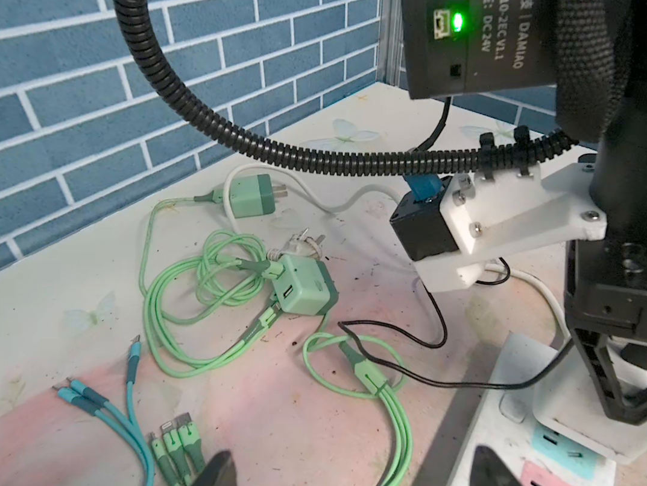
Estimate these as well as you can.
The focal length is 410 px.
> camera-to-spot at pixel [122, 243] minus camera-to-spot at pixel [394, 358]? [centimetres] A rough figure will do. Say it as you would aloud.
eleven centimetres
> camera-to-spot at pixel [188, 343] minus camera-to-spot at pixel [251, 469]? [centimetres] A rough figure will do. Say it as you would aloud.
seven centimetres
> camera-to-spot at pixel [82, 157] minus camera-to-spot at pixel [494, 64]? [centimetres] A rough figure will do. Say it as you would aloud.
thirty-three centimetres
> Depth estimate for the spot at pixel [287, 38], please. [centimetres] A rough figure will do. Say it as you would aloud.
fifty-eight centimetres
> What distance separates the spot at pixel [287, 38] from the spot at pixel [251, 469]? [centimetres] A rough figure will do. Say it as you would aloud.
fifty-two centimetres
